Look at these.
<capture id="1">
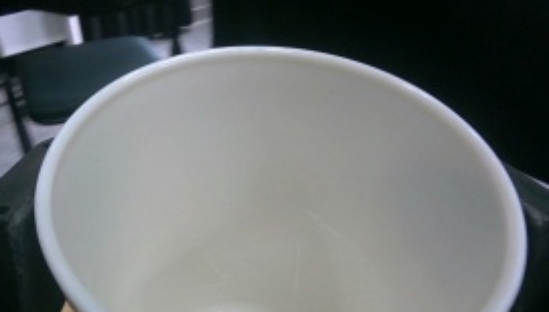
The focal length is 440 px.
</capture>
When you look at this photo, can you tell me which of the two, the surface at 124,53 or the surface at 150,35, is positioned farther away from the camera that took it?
surface at 150,35

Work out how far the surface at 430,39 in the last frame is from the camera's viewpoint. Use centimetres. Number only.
116

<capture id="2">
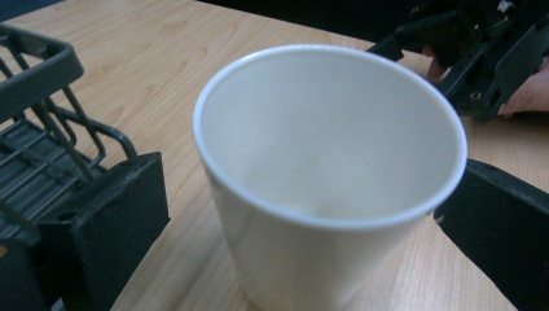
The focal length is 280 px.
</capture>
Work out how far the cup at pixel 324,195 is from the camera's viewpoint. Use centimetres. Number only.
14

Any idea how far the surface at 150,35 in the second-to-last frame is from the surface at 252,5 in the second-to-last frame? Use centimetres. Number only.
106

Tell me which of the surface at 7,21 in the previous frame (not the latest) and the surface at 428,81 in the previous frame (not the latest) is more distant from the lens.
surface at 7,21 in the previous frame (not the latest)

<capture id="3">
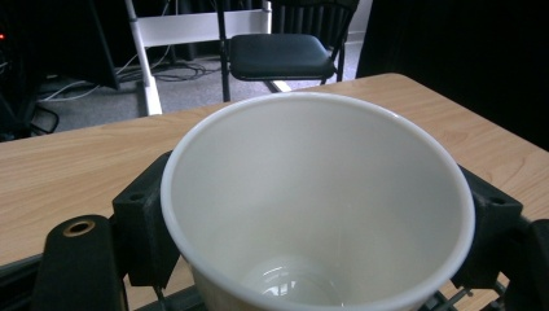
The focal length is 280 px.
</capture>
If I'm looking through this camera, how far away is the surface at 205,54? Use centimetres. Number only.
202

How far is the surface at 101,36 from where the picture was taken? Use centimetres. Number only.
125

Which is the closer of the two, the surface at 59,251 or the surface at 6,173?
surface at 59,251

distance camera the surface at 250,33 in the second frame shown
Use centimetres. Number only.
33

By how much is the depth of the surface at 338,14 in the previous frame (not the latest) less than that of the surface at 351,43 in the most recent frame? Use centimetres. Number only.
139

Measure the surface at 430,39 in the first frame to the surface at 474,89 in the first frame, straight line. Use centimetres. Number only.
16

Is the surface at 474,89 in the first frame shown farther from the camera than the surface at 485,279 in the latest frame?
yes

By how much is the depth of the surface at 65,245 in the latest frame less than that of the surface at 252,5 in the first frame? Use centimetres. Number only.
129

